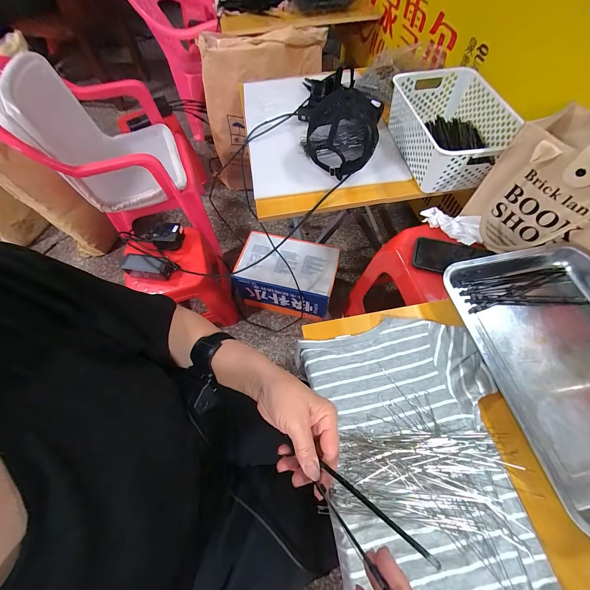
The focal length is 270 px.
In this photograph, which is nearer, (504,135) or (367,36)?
(504,135)

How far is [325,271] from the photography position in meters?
0.883

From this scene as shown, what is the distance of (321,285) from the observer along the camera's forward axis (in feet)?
2.801

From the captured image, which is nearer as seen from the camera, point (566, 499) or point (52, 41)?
point (566, 499)

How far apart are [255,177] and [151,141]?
55.4 cm

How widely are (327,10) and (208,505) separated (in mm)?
1460

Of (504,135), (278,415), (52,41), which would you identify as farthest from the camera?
(52,41)

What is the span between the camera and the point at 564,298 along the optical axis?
42.9 centimetres

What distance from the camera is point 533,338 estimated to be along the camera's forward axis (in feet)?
1.317

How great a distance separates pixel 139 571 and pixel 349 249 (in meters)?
1.097

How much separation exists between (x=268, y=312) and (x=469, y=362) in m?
0.738

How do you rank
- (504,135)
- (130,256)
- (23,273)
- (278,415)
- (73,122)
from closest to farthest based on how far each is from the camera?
(23,273) → (278,415) → (504,135) → (130,256) → (73,122)

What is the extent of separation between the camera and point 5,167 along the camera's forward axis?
0.831 meters

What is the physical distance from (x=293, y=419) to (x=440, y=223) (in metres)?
0.535

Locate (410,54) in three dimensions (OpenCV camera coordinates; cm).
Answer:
(34.5, -71.6, 79.0)

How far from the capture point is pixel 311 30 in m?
0.922

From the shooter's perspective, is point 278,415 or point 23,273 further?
point 278,415

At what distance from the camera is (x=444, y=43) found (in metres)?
0.756

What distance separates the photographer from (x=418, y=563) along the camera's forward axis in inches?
11.41

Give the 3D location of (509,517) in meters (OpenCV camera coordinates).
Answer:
(0.246, 0.256, 0.305)

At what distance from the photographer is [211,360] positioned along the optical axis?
13.43 inches

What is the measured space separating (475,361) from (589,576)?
232mm

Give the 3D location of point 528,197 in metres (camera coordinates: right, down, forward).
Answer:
(0.411, -0.172, 0.468)
